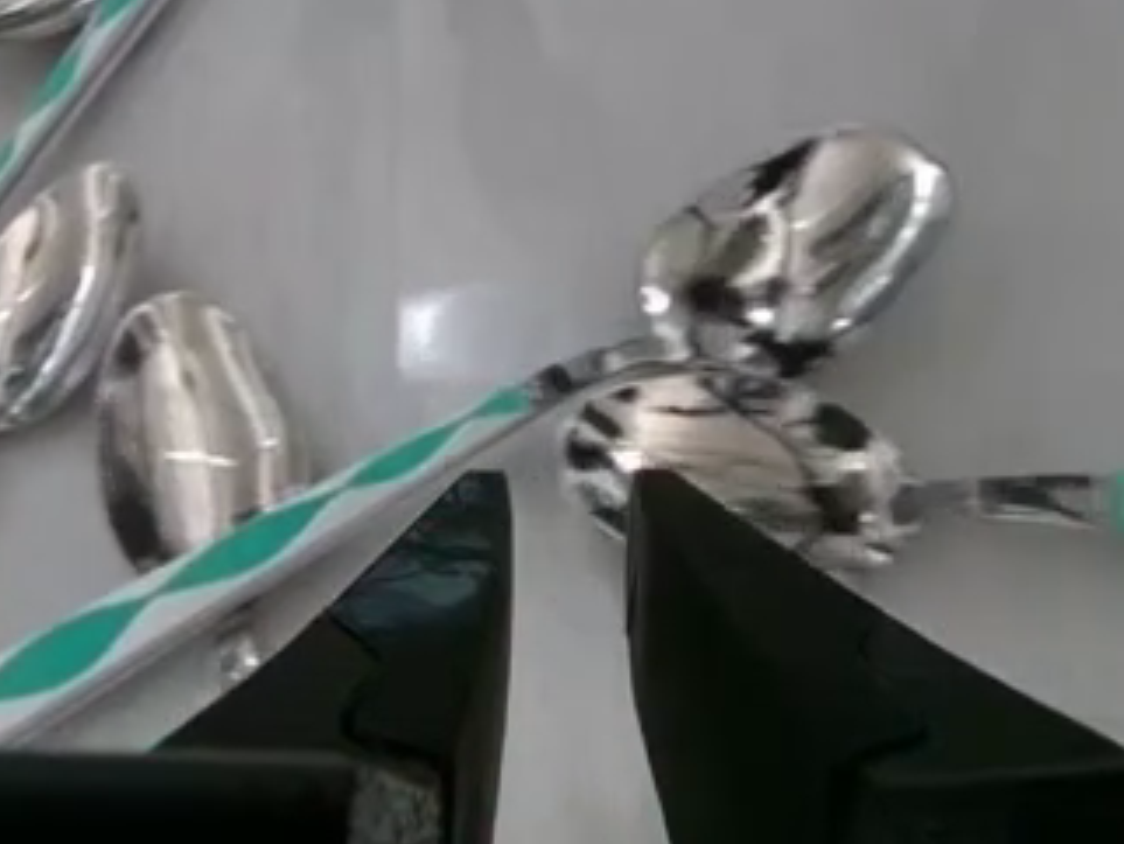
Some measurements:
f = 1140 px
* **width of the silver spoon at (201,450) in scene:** 0.033 m
